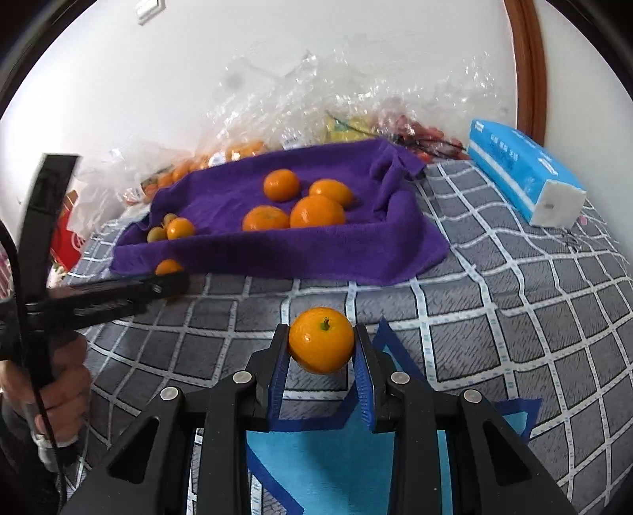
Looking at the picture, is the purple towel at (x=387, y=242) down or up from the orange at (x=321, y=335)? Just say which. Up.
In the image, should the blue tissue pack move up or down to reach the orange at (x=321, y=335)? Down.
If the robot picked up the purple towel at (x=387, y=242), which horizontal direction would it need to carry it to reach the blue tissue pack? Right.
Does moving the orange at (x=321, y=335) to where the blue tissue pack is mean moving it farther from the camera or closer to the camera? Farther.
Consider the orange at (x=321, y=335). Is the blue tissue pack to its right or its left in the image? Right.
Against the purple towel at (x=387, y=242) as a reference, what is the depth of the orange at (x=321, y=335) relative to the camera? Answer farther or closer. Closer.
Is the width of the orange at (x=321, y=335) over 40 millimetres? No.
